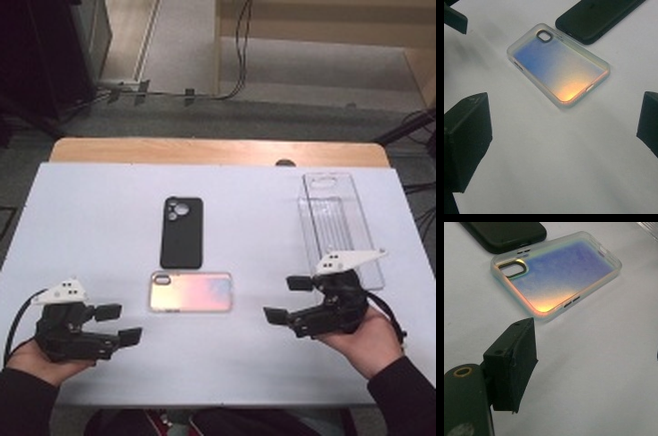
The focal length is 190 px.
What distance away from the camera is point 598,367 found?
0.167 metres

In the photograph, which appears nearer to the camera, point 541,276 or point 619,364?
point 619,364

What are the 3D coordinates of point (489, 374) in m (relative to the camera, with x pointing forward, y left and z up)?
(0.068, 0.020, -0.015)

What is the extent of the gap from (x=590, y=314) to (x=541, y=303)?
0.166 ft

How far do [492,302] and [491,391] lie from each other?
0.383 feet

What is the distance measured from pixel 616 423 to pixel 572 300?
0.118 metres

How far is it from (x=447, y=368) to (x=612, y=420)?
0.408 feet

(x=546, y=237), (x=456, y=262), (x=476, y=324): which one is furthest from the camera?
(x=546, y=237)

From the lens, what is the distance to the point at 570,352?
16.7cm

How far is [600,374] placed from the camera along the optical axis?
0.164m

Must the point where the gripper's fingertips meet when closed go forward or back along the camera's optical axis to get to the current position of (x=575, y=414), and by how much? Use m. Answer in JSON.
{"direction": "forward", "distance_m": 0.033}

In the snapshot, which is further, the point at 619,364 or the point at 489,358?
the point at 619,364

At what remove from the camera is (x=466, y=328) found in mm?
155

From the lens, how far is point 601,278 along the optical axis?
0.228 m

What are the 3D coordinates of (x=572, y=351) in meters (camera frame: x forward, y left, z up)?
(0.168, -0.019, -0.020)

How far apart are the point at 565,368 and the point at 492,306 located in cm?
8.0

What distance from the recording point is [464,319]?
0.158 metres

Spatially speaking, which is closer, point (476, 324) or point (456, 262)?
point (476, 324)

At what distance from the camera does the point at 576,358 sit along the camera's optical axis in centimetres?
16.5

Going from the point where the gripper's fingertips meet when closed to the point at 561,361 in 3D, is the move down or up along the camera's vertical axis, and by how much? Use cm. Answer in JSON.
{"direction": "down", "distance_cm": 2.5}

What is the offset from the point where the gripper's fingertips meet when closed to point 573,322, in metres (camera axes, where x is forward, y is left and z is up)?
(0.075, 0.003, 0.008)

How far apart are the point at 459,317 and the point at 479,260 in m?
0.064

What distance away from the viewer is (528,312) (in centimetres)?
17.6

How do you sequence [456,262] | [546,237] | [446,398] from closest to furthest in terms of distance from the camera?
[446,398], [456,262], [546,237]

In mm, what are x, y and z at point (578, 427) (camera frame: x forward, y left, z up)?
(138, -20, -71)

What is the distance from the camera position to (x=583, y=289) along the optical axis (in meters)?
0.210

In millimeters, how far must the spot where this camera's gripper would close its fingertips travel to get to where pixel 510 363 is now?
58
